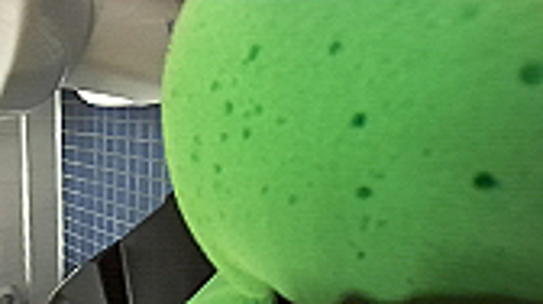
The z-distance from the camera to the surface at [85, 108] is 0.907 m.
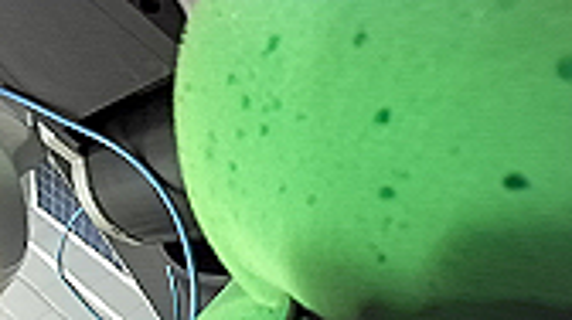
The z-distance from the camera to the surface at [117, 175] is 0.198 m.
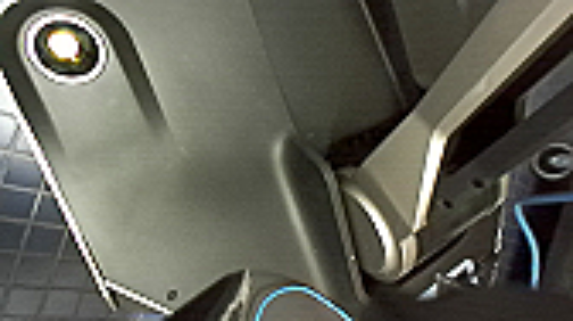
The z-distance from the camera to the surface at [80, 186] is 0.253 m.
